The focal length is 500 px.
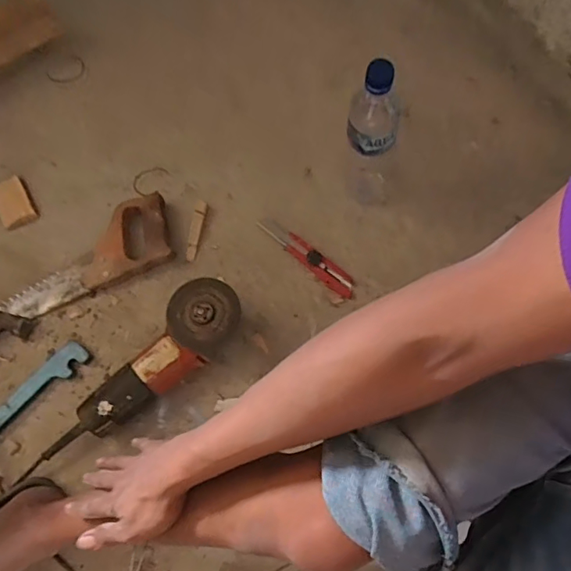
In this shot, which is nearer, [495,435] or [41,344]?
[495,435]

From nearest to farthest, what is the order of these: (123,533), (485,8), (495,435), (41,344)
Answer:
(495,435)
(123,533)
(41,344)
(485,8)

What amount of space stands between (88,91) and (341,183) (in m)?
0.445

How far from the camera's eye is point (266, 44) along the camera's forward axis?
0.923 meters

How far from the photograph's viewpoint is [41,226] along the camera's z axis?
82.9cm

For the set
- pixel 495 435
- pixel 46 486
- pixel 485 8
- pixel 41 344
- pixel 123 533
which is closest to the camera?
pixel 495 435

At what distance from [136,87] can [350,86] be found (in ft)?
1.151

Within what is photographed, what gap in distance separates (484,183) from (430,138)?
0.110m

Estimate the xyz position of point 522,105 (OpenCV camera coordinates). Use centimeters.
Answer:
(37.3, -26.9, 85.3)

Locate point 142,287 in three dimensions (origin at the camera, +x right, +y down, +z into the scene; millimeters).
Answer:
(-216, 11, 788)

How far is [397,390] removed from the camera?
11.94 inches

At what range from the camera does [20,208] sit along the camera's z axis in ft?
2.701

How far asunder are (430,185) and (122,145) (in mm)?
491

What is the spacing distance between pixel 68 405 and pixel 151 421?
12.6 cm

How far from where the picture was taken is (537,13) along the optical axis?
32.22 inches

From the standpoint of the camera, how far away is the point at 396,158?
0.820 meters

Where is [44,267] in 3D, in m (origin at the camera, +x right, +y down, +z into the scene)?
(-0.370, -0.018, 0.811)

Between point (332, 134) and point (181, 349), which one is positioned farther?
point (332, 134)

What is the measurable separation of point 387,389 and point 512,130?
2.253 feet

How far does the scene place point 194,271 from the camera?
2.613ft

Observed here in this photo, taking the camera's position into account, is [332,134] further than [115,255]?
Yes

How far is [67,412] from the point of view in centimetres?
72.8

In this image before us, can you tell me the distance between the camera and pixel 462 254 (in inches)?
31.01
